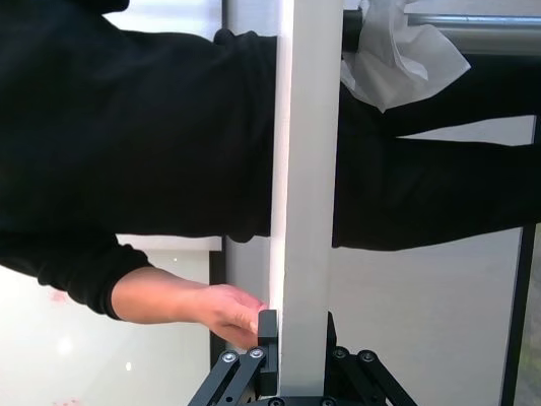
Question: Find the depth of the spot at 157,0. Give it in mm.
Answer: 1169 mm

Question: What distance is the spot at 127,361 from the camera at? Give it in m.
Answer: 1.346 m

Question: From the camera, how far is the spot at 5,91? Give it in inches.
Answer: 21.2 in

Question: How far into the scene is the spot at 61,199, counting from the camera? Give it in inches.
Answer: 22.6 in

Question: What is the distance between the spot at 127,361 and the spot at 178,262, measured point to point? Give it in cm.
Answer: 40.9 cm

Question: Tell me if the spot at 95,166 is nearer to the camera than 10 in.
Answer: No

